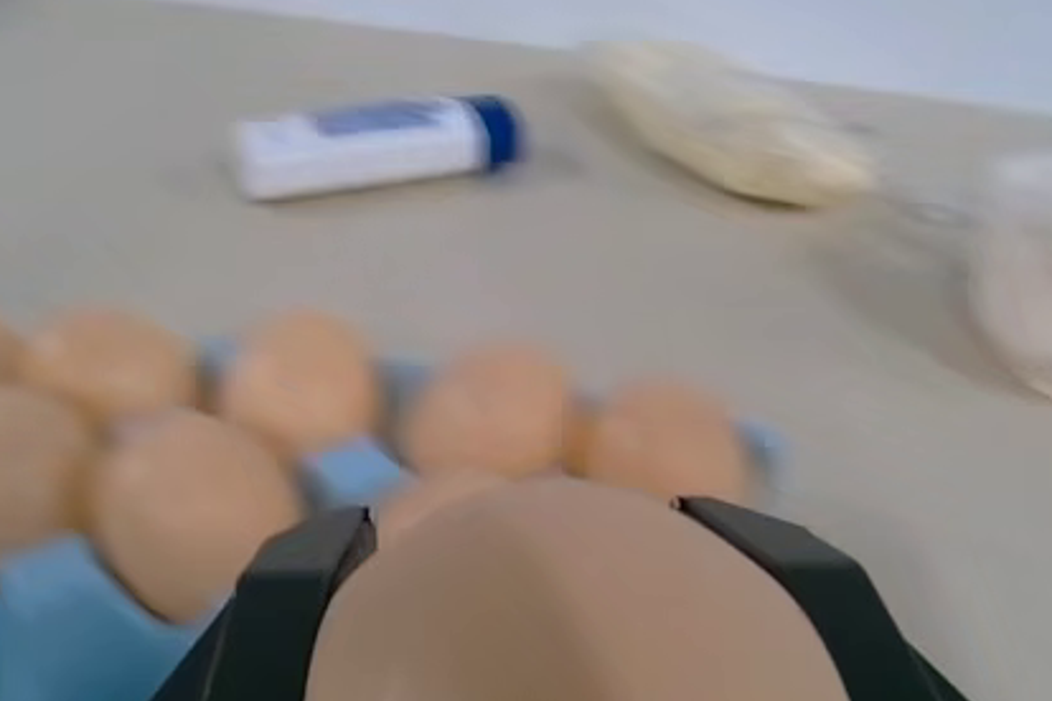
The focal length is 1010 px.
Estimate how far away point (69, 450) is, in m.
0.223
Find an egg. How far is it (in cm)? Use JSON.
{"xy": [189, 494], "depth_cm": 20.9}
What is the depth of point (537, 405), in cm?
24.2
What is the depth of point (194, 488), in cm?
21.0
